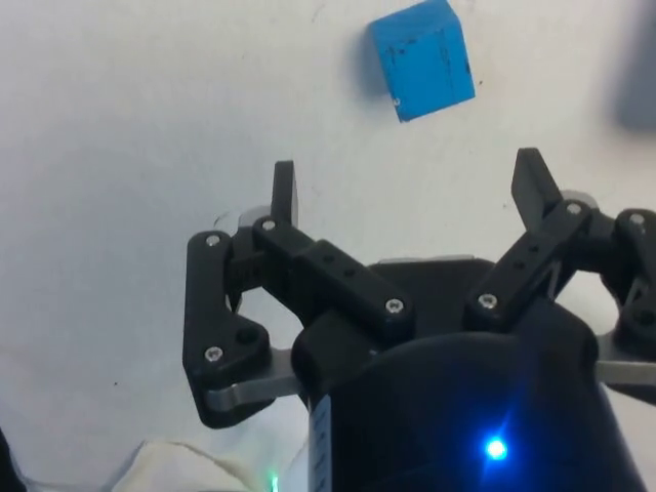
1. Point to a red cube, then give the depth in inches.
not in the image
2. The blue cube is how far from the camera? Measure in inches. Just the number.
14.5
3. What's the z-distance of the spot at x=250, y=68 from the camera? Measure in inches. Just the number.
16.5
